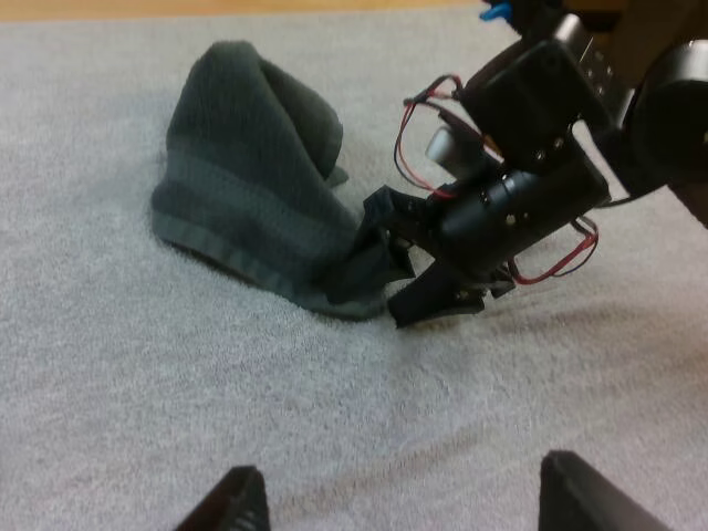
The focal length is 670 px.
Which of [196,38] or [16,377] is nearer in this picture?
[16,377]

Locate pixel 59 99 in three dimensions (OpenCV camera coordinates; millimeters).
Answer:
(-248, -143, 545)

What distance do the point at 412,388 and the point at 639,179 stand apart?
193 mm

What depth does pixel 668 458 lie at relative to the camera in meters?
0.463

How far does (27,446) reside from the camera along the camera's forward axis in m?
0.366

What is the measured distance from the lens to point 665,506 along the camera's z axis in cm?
43.7

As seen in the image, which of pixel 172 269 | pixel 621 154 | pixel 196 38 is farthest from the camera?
pixel 196 38

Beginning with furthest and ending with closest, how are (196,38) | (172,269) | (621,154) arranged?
(196,38) > (172,269) > (621,154)

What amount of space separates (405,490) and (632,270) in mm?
305

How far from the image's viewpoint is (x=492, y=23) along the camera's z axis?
83.9 cm

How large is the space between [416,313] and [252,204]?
13.3 cm

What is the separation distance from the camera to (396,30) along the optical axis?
76.2 cm

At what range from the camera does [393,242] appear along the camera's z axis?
1.361ft

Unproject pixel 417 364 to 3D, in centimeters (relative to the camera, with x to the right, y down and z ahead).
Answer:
(3.4, 6.0, 46.7)

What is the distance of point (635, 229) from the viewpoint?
2.055 feet

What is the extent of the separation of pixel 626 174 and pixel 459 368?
17.6cm

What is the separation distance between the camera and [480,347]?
49.0cm

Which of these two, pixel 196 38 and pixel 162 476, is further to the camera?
pixel 196 38

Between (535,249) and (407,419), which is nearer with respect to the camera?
(407,419)

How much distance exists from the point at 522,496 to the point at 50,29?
547mm

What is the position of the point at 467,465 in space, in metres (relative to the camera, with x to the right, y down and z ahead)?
(0.062, 0.118, 0.425)

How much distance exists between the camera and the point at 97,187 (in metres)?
0.497

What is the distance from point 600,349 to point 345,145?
0.279m
